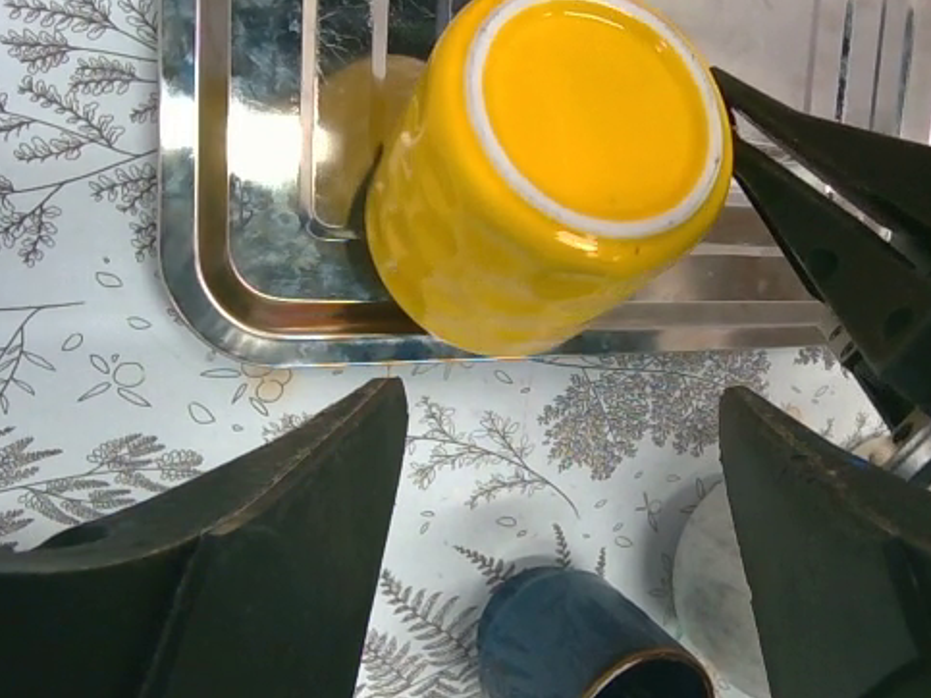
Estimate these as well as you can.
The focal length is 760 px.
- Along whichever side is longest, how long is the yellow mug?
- about 0.111 m
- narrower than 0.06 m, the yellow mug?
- no
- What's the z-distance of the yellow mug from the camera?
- about 0.178 m
